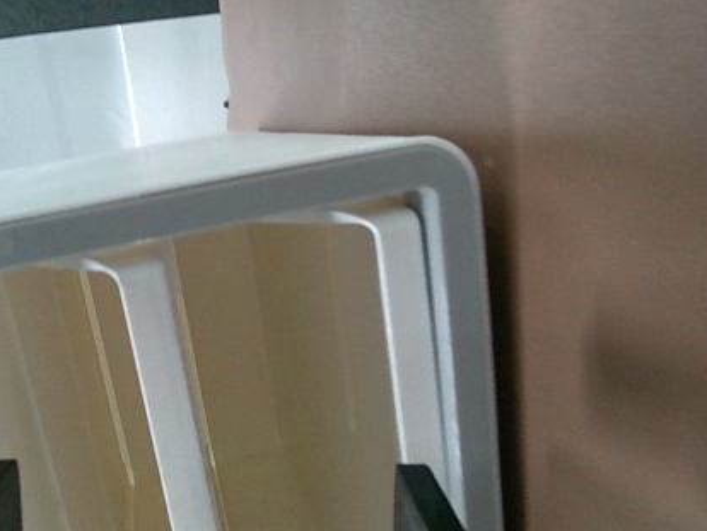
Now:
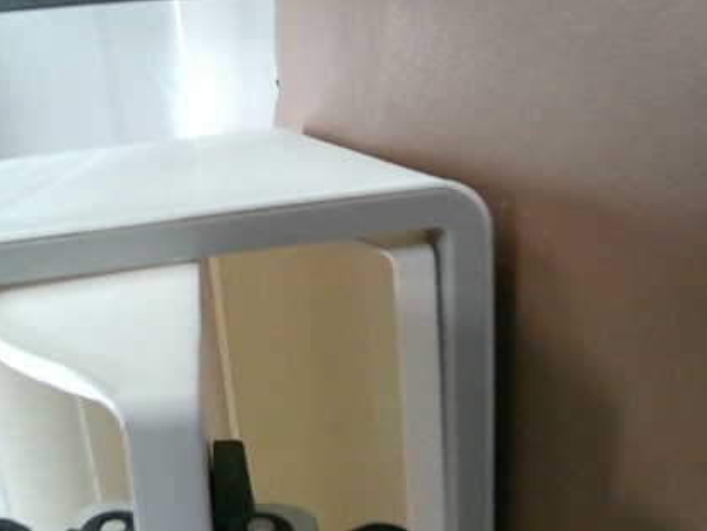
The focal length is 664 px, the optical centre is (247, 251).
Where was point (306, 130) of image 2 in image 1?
[262, 126]
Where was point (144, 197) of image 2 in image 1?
[97, 185]
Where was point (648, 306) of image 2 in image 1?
[674, 242]
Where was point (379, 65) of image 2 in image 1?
[338, 46]
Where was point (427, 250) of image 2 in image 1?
[409, 215]
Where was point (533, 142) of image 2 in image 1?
[520, 88]
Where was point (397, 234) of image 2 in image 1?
[374, 201]
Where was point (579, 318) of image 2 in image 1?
[589, 271]
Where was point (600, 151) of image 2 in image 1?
[601, 80]
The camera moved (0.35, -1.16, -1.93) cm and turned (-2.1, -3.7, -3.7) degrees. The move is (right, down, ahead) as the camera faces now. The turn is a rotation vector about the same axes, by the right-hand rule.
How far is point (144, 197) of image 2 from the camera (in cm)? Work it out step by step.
Same point in image 1: (97, 185)
Lens distortion: small
Without the rotation = (97, 185) rotated by (2.1, 3.7, 3.7) degrees = (146, 153)
Parallax in y = 153 - 197 = -44 px
Pixels from centre = 153 - 251 = -98 px
Depth = (focal length * move down - pixels from centre * move ahead) / parallax = (664 * (-1.16) - (-98) * (-1.93)) / (-44) = (-770.24 - 189.14) / (-44) = -959.38 / (-44) = 21.8 cm
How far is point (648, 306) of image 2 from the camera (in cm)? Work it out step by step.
Same point in image 1: (674, 242)
Lens distortion: small
Without the rotation = (674, 242) rotated by (2.1, 3.7, 3.7) degrees = (738, 247)
Parallax in x = 738 - 648 = 90 px
Pixels from centre = 738 - 247 = 491 px
Depth = (focal length * move right - pixels from centre * move ahead) / parallax = (664 * 0.35 - 491 * (-1.93)) / 90 = (232.4 - (-947.63)) / 90 = 1180.03 / 90 = 13.1 cm
